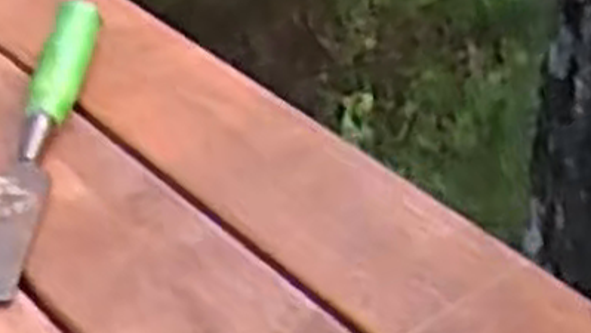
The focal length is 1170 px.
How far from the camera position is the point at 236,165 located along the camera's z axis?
600 mm

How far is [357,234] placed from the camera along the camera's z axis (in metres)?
0.544

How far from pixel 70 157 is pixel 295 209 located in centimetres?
12.7

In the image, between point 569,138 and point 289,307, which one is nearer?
point 289,307

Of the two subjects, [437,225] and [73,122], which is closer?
[437,225]

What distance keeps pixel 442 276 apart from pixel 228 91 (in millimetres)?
191

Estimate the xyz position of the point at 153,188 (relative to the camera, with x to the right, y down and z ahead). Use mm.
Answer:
(-71, 11, 588)

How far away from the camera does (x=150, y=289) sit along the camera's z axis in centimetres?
53.3

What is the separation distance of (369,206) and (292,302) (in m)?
0.073

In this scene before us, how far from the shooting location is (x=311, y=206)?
0.569 m

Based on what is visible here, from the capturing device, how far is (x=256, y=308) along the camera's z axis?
1.683 ft

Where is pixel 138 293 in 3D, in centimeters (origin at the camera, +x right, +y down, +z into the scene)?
(-7.0, 5.7, 53.1)

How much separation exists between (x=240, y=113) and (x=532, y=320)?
21.5cm

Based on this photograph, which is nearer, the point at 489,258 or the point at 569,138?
the point at 489,258

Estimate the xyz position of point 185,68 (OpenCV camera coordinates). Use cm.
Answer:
(-6.2, -5.6, 67.5)

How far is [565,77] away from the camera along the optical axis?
0.739 m

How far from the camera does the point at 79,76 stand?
65.6 centimetres

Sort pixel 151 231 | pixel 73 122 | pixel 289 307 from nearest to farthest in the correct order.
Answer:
pixel 289 307
pixel 151 231
pixel 73 122

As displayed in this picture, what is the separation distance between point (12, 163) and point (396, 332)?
224 mm

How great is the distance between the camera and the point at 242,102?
0.643 m

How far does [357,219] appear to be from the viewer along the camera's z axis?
1.815 feet

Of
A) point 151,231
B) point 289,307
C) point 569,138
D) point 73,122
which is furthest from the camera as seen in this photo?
point 569,138
